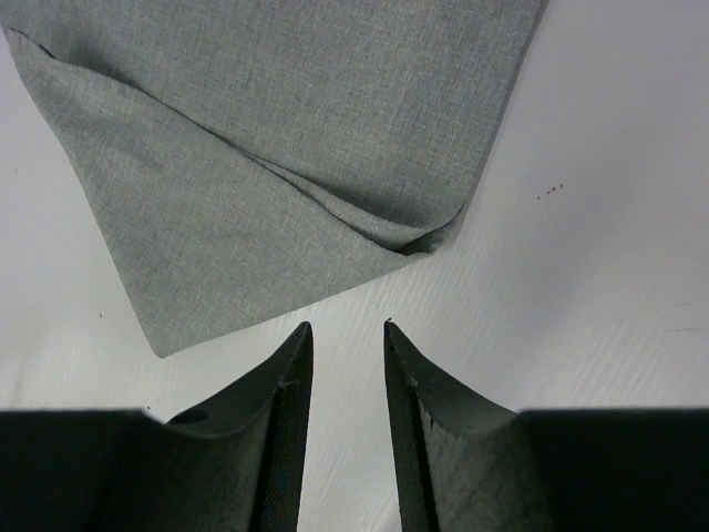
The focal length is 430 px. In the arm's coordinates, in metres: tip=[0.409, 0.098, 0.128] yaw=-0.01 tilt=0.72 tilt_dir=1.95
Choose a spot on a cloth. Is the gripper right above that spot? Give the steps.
Cloth: pixel (271, 152)
Where the gripper would land: (409, 264)
Gap right in the picture: about -0.087 m
Gap up in the picture: about 0.065 m
Picture right, in the arm's axes = (cos(yaw), sin(yaw)) = (cos(-0.01), sin(-0.01)) = (1.000, -0.010)
Picture up, in the arm's axes = (-sin(yaw), cos(yaw)) = (0.010, 1.000)
Move = gap right * picture right + gap up * picture up = -0.087 * (1.000, -0.010) + 0.065 * (0.010, 1.000) = (-0.086, 0.066) m
Target = tip + move = (0.409, 0.098) + (-0.086, 0.066) = (0.323, 0.164) m
Distance to move = sqrt((-0.086)^2 + 0.066^2) = 0.108 m
Lined up (within 0.02 m)? 0.108 >= 0.02, so no
